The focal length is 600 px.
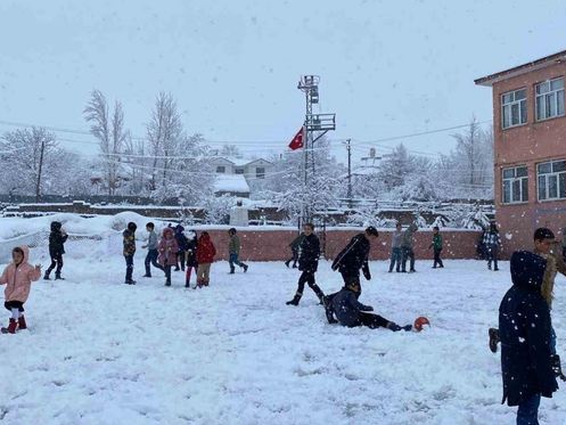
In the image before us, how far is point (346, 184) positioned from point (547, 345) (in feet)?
191

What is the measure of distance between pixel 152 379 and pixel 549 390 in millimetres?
4307

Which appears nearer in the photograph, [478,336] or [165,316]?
[478,336]

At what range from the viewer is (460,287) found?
16.7m

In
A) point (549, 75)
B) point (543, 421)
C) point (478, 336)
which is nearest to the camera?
point (543, 421)

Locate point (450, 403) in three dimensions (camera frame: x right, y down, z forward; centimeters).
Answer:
(170, 194, 614)

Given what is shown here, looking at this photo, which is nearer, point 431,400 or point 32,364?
point 431,400

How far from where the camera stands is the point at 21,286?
966 centimetres

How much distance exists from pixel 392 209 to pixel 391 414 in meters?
45.9

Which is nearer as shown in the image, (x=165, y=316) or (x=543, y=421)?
(x=543, y=421)

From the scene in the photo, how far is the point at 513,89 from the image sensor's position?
98.6 ft

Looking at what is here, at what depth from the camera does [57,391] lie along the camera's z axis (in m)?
6.47

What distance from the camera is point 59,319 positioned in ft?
35.3

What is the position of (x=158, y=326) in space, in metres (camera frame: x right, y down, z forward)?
(-2.10, 1.93, 10.15)

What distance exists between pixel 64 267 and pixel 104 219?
7.21 meters

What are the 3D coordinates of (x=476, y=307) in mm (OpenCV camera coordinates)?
(4069, 1988, 12724)

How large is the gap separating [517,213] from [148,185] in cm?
4230

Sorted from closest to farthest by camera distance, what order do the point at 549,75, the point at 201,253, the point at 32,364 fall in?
the point at 32,364, the point at 201,253, the point at 549,75

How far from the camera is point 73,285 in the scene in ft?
51.6

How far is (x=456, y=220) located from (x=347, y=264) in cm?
3277

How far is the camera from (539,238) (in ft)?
19.0

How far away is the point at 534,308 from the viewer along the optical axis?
15.1 ft

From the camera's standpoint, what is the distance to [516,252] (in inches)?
186
